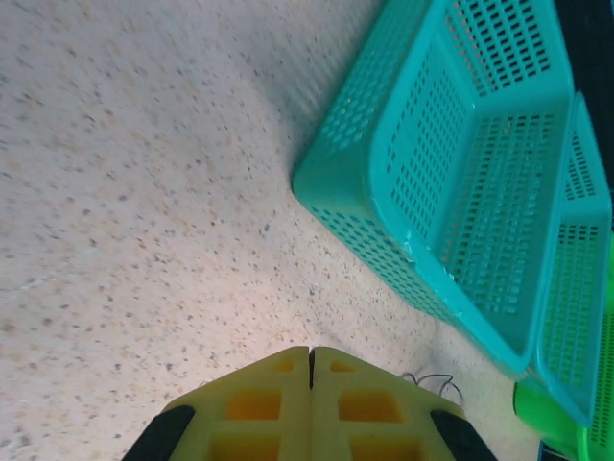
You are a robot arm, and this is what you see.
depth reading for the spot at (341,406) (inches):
2.7
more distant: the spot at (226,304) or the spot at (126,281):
spot at (226,304)
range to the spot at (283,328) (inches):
10.5
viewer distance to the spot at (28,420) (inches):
6.5
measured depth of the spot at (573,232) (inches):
23.2
